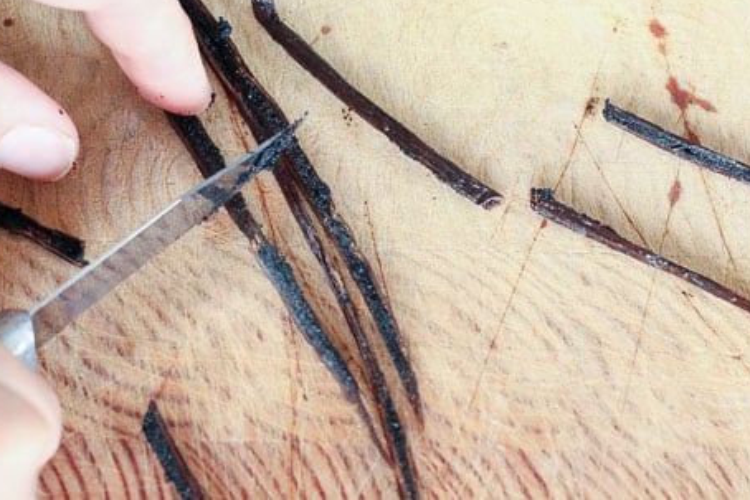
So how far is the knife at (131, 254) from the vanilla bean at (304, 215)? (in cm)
The real-world distance between the knife at (131, 254) and the vanilla bean at (304, 215) is approximately 3.7cm.
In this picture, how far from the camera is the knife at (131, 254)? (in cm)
The distance from the camera to the knife at (131, 254) is 35.8cm.
